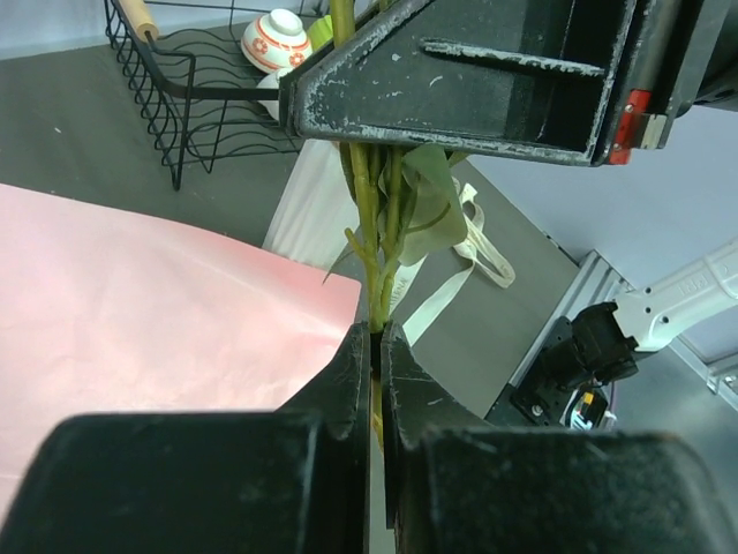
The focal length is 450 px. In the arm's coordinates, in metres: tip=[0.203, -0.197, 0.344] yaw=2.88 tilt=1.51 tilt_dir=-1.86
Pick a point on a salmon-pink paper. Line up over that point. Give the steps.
Salmon-pink paper: at (132, 311)
Where the gripper would land: (377, 335)
Offset right in the image ≈ -0.132 m
Offset up in the image ≈ 0.159 m
Image right, in the arm's axes = (cos(yaw), sin(yaw)) = (cos(2.88), sin(2.88)) = (-0.966, 0.259)
Image up, in the arm's axes = (-sin(yaw), cos(yaw)) = (-0.259, -0.966)
Move = offset right * image right + offset up * image up = -0.132 * (-0.966, 0.259) + 0.159 * (-0.259, -0.966) = (0.086, -0.188) m
Goal = tip + move = (0.203, -0.197) + (0.086, -0.188) = (0.289, -0.385) m
Distance to move = sqrt(0.086^2 + (-0.188)^2) = 0.207 m
Lined up to begin with (within 0.02 m)? 0.207 >= 0.02, so no
